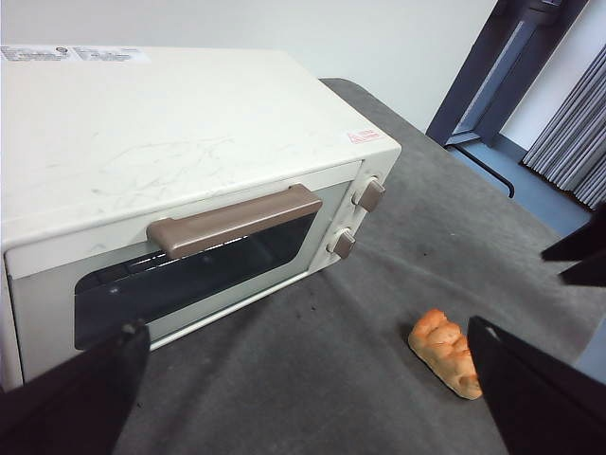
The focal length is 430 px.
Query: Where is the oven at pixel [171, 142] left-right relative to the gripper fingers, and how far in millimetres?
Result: left by 100 mm
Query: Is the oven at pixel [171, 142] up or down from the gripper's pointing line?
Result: up
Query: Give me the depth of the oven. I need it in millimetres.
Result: 308 mm
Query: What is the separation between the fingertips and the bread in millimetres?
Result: 402 mm
